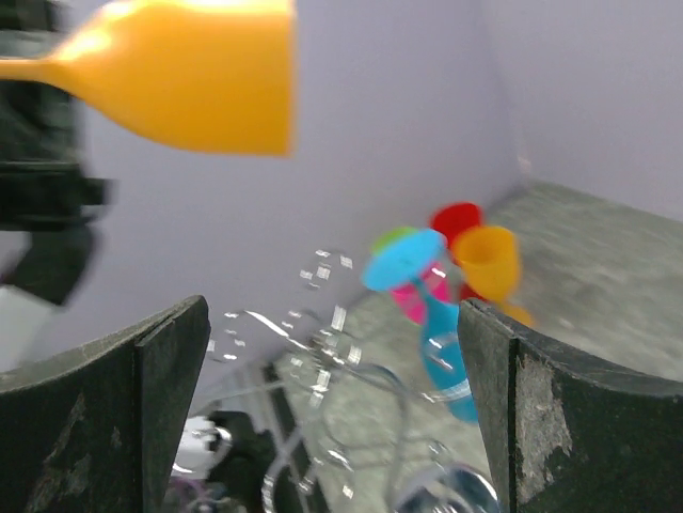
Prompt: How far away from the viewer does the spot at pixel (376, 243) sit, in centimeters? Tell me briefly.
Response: 88.2 cm, roughly.

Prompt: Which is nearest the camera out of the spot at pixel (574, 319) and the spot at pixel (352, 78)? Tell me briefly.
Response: The spot at pixel (574, 319).

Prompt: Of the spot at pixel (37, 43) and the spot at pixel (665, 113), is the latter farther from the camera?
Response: yes

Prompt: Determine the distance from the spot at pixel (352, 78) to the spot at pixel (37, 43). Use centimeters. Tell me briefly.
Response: Roughly 51.7 cm.

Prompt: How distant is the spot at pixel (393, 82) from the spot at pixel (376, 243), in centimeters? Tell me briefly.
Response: 31.4 cm or so.

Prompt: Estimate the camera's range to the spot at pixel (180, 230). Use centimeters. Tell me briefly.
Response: Somewhere near 72.4 cm.

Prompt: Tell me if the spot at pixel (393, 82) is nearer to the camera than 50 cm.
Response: no

